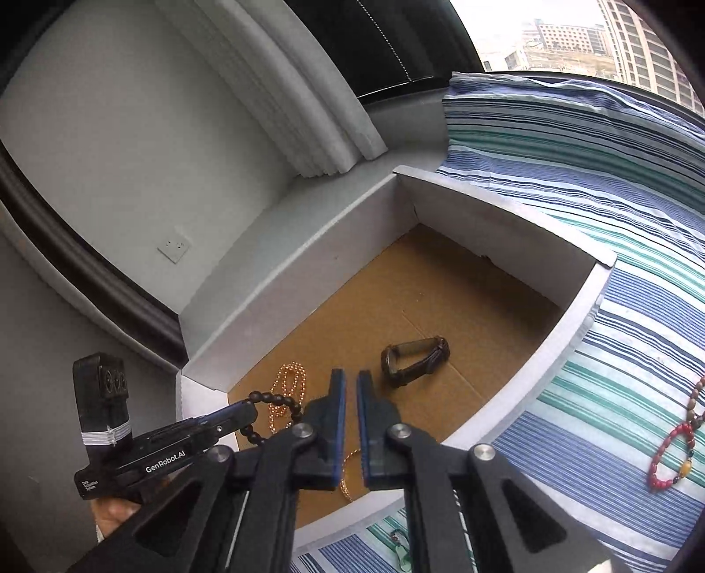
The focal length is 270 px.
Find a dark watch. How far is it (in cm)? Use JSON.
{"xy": [436, 347], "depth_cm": 25.8}
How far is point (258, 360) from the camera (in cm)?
42.3
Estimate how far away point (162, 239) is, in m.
0.699
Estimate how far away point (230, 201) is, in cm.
78.9
